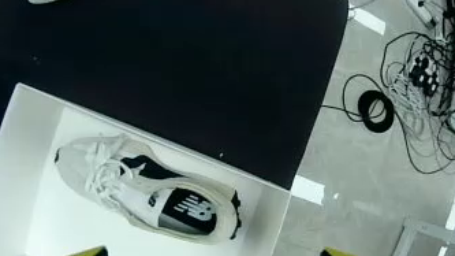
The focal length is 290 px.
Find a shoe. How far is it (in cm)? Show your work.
Position in the image: (115, 171)
Endpoints: (131, 222), (161, 163)
Size in the image = √((161 − 131)² + (222 − 163)²) = 66 px
Actual size ≈ 8.9 cm
Distance = focal length × actual size / size in the image = 290 × 8.9 / 66 = 39.1 cm
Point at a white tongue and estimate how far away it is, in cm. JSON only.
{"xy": [137, 200], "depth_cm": 35.2}
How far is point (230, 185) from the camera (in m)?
0.44
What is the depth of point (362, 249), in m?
1.18
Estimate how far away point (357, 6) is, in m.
1.19
